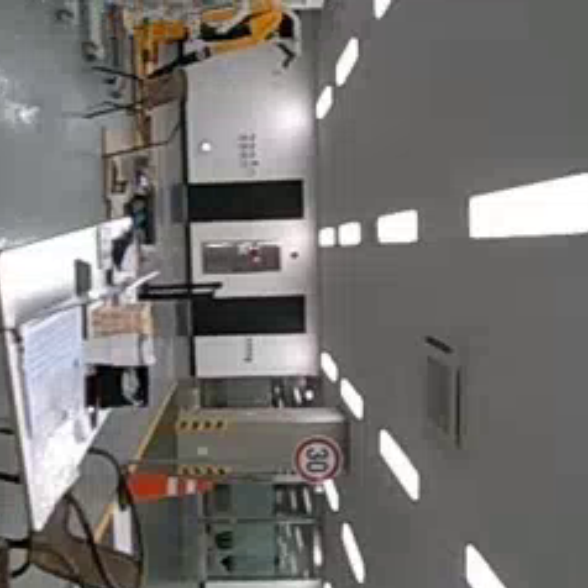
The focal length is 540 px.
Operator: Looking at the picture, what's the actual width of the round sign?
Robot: Looks like 0.45 m.
